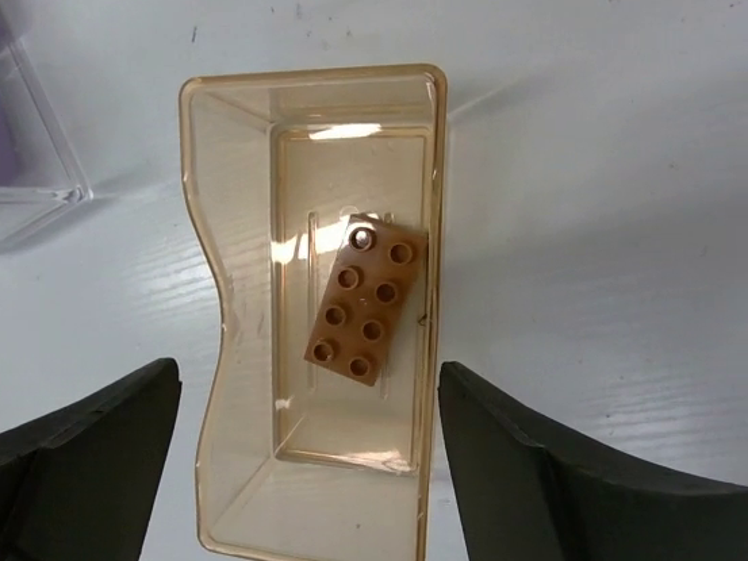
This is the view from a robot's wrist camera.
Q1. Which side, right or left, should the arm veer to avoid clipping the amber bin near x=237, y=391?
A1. right

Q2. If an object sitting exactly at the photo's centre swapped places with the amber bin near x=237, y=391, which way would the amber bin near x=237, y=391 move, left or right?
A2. right

